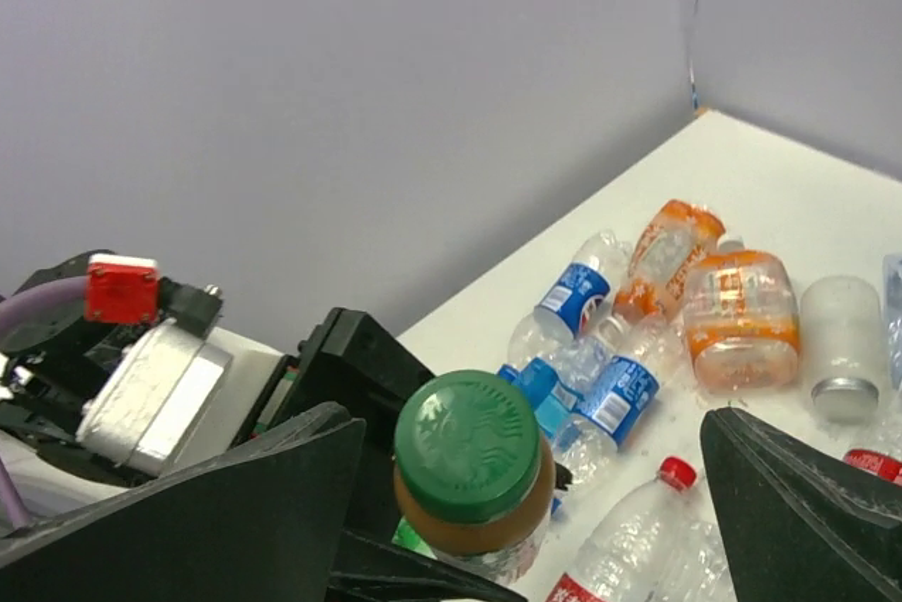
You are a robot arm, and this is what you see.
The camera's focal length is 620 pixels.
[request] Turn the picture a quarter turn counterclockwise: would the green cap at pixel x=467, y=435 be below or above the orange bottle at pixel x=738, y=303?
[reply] Below
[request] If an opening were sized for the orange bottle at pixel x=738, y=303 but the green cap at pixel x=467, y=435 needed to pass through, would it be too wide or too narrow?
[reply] Too wide
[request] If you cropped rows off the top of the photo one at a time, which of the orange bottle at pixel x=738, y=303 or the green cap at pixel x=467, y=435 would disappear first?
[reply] The orange bottle
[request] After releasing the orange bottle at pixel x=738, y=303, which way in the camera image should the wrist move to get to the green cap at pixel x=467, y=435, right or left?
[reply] Left
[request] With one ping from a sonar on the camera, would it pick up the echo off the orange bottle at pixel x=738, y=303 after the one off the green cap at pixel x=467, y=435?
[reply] Yes
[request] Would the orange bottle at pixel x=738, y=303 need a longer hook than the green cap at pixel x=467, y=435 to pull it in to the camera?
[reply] Yes
